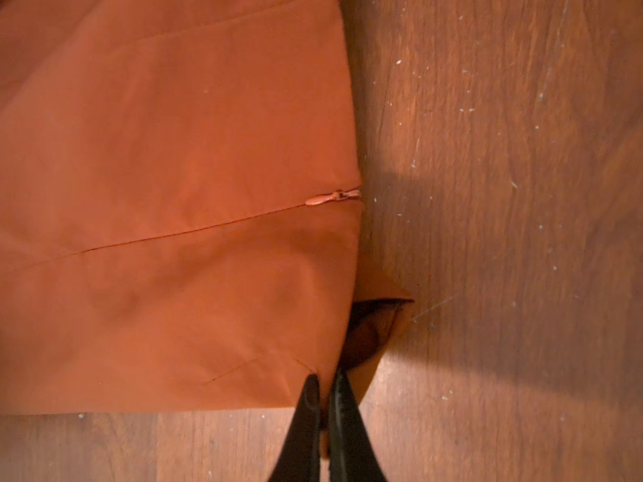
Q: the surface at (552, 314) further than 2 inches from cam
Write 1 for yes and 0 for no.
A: 1
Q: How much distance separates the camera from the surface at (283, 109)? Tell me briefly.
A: The range from the camera to the surface at (283, 109) is 0.134 meters.
